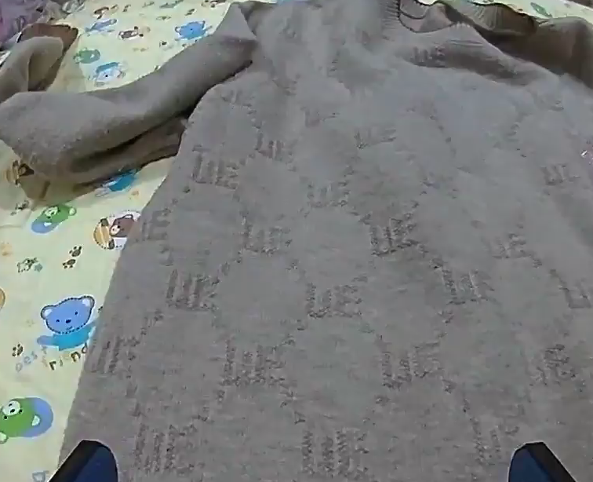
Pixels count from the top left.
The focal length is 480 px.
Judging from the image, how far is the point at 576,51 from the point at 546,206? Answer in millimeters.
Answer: Around 229 millimeters.
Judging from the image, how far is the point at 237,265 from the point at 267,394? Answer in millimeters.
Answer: Around 69 millimeters.
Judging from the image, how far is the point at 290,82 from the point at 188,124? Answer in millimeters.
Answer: Around 92 millimeters.
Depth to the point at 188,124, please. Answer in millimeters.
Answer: Maybe 285 millimeters.
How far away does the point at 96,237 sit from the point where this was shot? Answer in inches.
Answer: 10.1 inches, roughly.
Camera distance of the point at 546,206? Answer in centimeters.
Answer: Roughly 26.1 centimeters.
